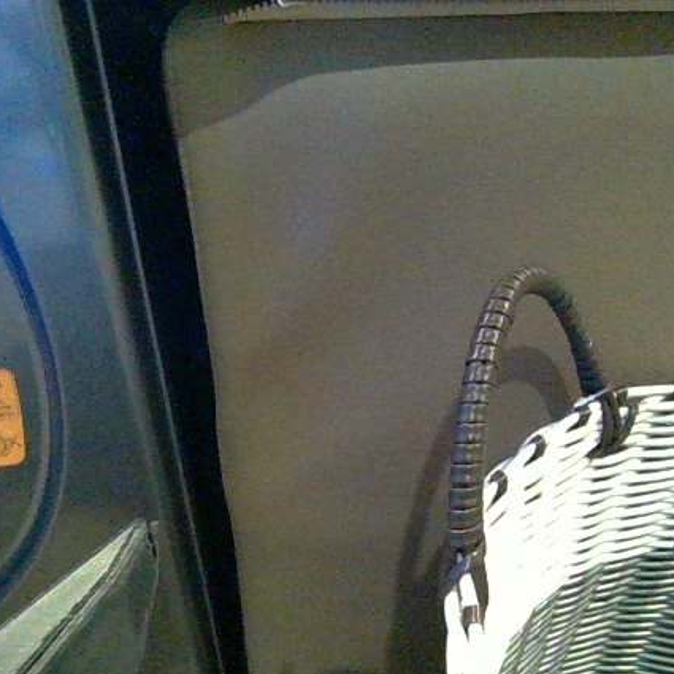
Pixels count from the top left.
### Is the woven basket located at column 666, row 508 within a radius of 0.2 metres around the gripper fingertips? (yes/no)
No

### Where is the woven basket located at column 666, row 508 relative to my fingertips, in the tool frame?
Right by 0.166 metres, down by 0.161 metres, forward by 0.191 metres

